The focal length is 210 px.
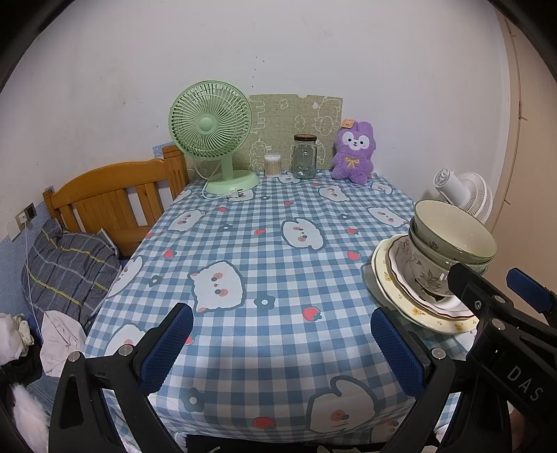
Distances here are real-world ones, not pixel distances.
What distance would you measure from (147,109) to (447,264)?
35.63 inches

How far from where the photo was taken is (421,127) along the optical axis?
0.634 m

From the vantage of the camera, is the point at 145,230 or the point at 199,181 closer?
the point at 199,181

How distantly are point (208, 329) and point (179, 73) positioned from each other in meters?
0.767

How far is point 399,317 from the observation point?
247 millimetres

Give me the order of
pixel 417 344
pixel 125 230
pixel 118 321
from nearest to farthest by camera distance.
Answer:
pixel 417 344 < pixel 118 321 < pixel 125 230

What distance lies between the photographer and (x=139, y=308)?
0.859ft

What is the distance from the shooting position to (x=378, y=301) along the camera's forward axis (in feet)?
0.903

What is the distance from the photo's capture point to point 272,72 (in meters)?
0.529

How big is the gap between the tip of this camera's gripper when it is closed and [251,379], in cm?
13.2

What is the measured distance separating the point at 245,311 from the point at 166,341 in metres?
0.200

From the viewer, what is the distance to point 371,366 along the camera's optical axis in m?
0.198

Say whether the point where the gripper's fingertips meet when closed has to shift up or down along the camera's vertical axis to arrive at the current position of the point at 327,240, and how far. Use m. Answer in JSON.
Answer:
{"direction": "up", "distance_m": 0.041}

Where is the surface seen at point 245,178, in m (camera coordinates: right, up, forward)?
(-0.106, 0.199, 0.623)

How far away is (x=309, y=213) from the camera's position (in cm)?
48.5

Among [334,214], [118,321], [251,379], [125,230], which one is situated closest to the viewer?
[251,379]

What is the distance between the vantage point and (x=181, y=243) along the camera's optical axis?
15.42 inches

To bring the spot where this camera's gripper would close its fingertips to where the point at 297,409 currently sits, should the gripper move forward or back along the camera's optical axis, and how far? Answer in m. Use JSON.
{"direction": "forward", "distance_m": 0.035}

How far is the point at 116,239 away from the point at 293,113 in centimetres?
95.7

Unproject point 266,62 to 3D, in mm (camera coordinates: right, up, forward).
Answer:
(-46, 583, 507)

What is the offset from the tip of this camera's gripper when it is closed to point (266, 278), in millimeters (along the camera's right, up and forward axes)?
(-22, -18, 190)

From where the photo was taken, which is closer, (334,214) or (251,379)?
(251,379)

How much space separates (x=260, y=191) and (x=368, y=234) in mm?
326

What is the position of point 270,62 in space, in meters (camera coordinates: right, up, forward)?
(-0.034, 0.585, 0.507)

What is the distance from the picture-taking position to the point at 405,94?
559mm

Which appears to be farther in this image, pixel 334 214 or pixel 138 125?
pixel 138 125

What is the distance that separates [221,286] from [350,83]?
2.417 ft
